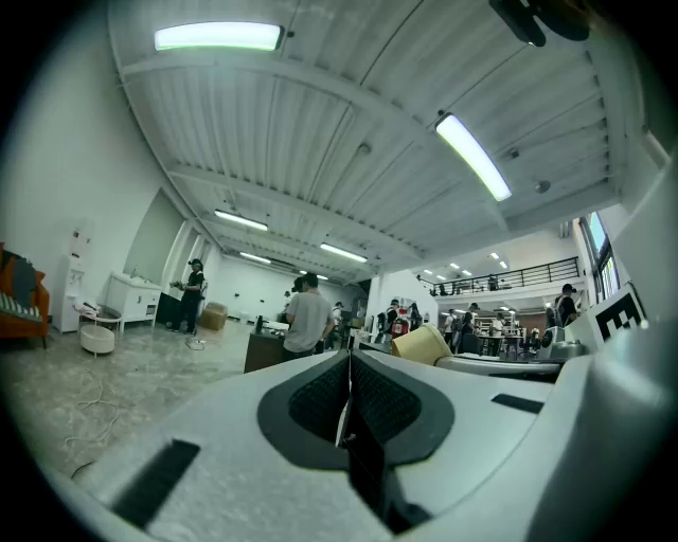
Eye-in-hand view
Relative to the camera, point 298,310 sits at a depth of 1.531 m.
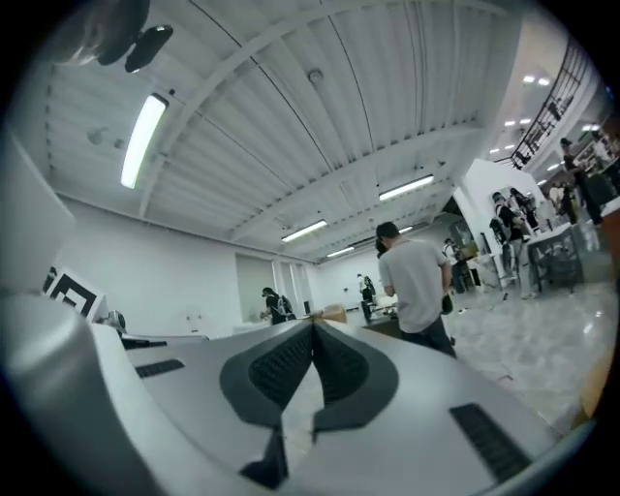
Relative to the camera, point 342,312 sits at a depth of 4.201 m.
